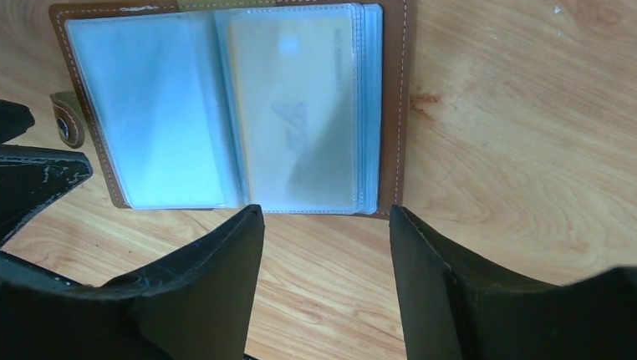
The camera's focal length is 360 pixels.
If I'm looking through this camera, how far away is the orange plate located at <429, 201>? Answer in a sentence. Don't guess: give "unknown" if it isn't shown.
unknown

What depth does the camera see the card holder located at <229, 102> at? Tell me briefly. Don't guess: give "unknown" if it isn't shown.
Around 163 mm.

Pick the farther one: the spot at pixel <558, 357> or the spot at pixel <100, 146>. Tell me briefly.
Looks like the spot at pixel <100, 146>.

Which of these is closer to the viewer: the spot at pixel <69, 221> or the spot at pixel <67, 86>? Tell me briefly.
The spot at pixel <67, 86>, it seems.

